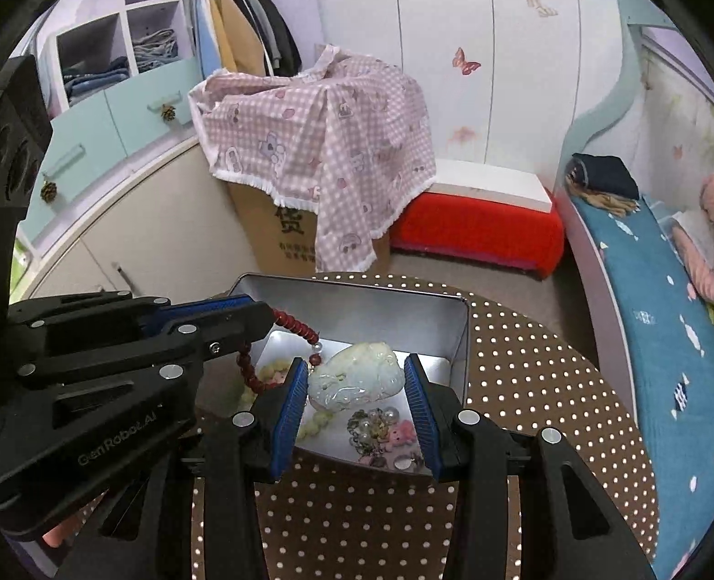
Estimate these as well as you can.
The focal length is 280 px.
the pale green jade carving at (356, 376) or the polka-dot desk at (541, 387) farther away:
polka-dot desk
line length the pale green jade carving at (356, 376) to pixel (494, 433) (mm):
64
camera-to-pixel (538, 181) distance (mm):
1029
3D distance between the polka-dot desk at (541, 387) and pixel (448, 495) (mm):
101
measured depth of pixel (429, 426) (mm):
75
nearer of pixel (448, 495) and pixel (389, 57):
pixel (448, 495)
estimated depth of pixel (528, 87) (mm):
811
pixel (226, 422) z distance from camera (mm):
68
